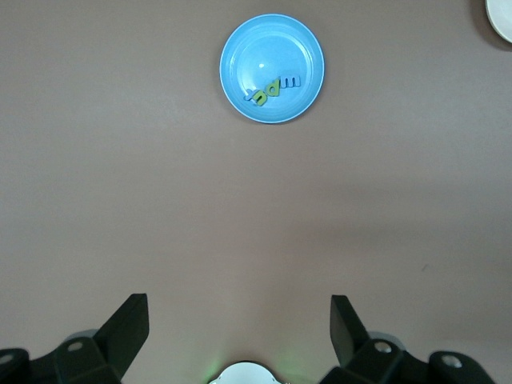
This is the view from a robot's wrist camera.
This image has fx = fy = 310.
the blue plate near column 270, row 70 - width = 7.8 in
the blue plate near column 270, row 70 observed depth = 24.0 in
